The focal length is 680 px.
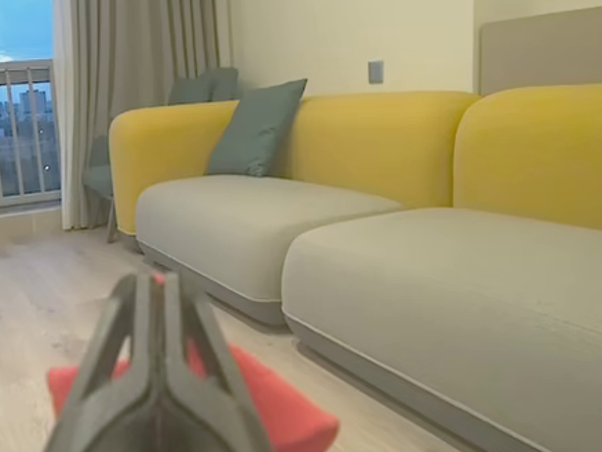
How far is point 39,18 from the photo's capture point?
364.2cm

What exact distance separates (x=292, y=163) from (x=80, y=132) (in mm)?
1435

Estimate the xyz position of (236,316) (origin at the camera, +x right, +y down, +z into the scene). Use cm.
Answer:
(-21.6, 29.3, 219.0)

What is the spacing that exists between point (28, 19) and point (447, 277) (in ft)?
10.290

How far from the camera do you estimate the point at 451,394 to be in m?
1.387

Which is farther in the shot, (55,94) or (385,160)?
(55,94)

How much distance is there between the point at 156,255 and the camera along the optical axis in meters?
2.711

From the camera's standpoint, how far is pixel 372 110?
2437 millimetres

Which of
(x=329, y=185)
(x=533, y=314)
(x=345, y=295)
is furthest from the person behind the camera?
(x=329, y=185)

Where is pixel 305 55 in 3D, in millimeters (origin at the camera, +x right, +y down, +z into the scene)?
(10, -837, 3336)

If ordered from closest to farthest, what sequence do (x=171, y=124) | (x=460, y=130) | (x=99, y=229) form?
(x=460, y=130) → (x=171, y=124) → (x=99, y=229)

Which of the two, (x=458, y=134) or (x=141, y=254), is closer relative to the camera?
(x=458, y=134)

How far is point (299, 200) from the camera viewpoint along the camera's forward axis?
221.7 centimetres

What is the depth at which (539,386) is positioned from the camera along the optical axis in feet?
3.943

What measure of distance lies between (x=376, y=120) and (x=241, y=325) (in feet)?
2.816

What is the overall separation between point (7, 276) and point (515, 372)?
7.315ft

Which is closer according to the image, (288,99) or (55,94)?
(288,99)

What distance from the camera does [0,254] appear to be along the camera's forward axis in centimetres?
310.3

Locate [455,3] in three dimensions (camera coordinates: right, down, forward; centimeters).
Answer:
(53.0, -78.6, 247.5)

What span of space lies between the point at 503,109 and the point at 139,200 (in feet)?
5.038

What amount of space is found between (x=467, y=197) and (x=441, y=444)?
34.68 inches

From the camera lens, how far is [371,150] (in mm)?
2420

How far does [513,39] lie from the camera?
2250mm
